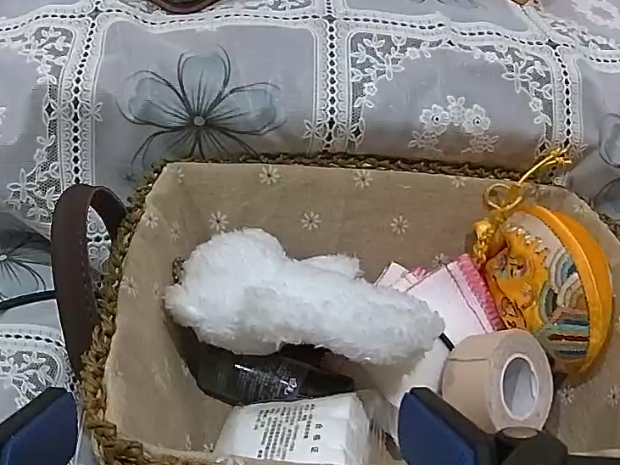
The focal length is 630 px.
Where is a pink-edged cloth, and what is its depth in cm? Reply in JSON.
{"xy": [449, 288], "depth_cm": 28.0}
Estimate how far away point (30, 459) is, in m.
0.11
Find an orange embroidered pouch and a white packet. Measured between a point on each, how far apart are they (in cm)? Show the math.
Orange embroidered pouch: pixel (559, 284), depth ≈ 23.9 cm
White packet: pixel (304, 433), depth ≈ 22.9 cm
Gap in the image plane ≈ 12.1 cm
Depth gap = 23.9 - 22.9 = 1.0 cm
Total distance = sqrt(gap in the image plane^2 + depth gap^2) = sqrt(12.1^2 + 1.0^2) = 12.1 cm
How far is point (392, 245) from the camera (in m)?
0.32
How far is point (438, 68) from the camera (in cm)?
29.4
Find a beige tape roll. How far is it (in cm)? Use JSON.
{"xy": [504, 378], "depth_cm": 24.8}
